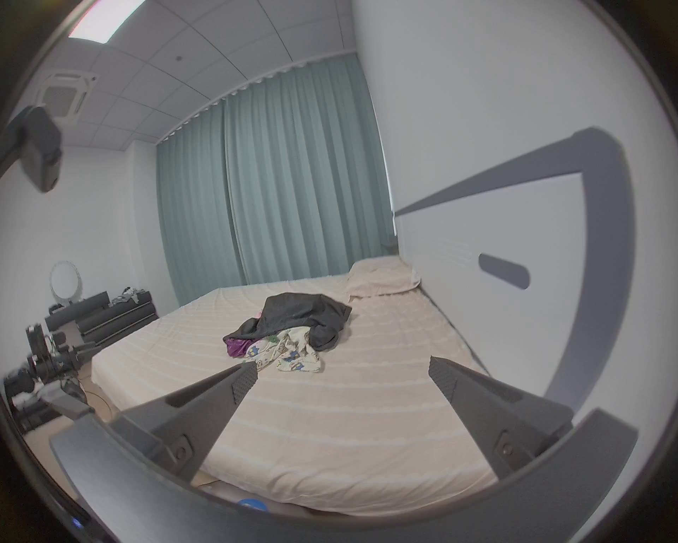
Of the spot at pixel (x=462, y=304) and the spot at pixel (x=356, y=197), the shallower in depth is the spot at pixel (x=462, y=304).
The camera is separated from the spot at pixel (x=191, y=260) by 7 feet.
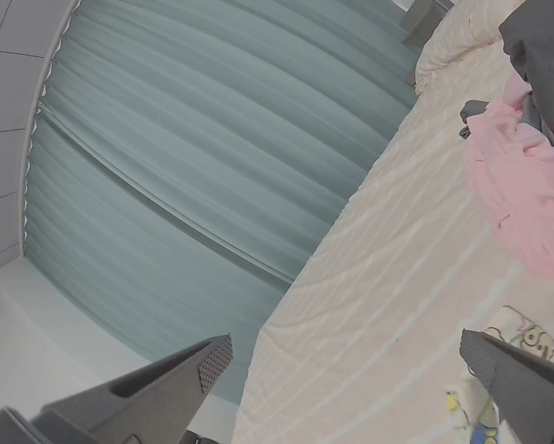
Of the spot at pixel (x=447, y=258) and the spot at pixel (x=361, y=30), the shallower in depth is the spot at pixel (x=447, y=258).
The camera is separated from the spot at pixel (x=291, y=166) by 4 feet.
